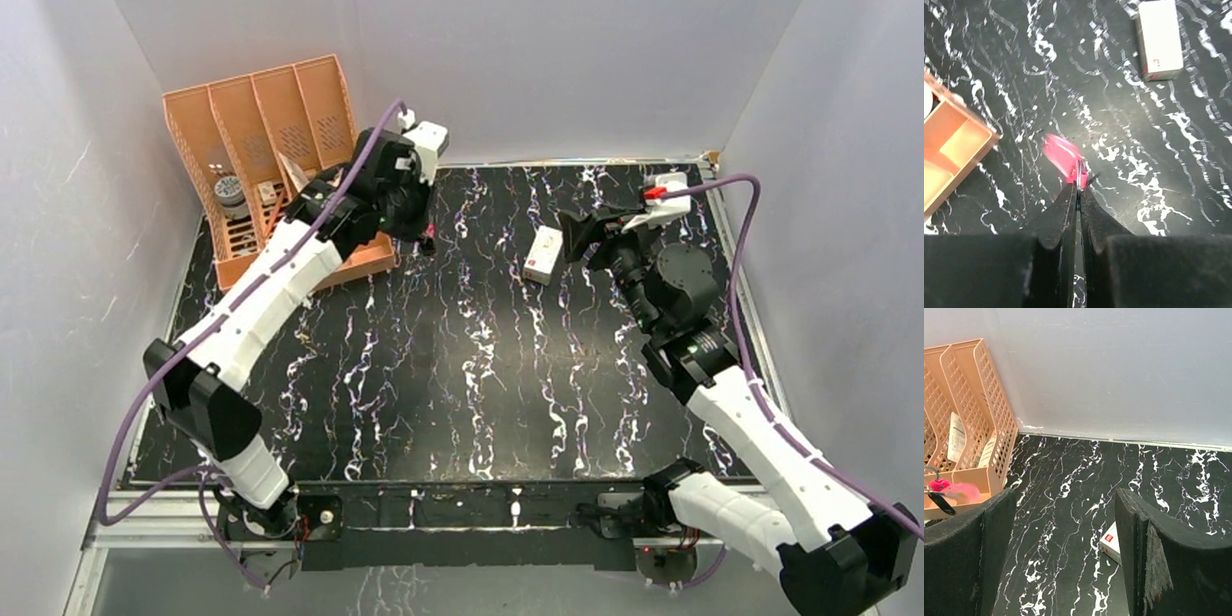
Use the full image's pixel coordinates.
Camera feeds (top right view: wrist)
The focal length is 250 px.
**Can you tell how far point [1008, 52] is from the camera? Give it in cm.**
about 41.3 centimetres

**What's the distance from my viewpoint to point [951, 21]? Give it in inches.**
about 16.3 inches

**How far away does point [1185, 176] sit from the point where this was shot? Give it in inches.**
about 16.2 inches

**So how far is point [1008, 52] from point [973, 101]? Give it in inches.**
about 3.9 inches

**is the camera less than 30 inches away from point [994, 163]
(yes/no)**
yes

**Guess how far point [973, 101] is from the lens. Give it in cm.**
about 41.0 centimetres

